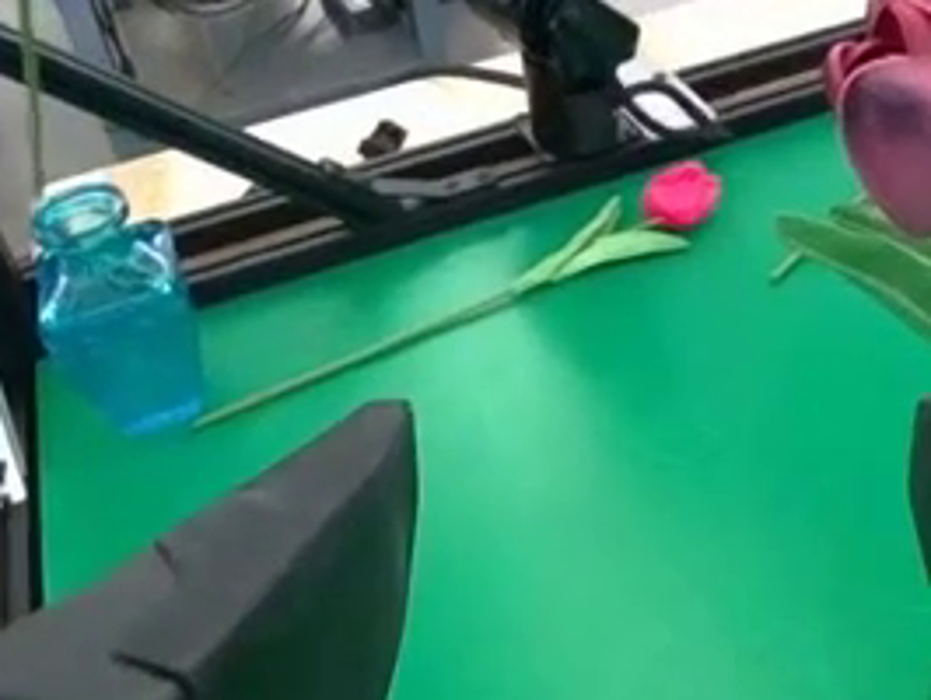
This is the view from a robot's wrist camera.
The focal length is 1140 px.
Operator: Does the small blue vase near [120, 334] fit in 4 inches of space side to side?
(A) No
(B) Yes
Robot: B
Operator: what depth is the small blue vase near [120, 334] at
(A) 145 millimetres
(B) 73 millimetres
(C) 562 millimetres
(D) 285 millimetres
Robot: C
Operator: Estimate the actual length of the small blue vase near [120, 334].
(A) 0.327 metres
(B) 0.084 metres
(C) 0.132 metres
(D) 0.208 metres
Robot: C
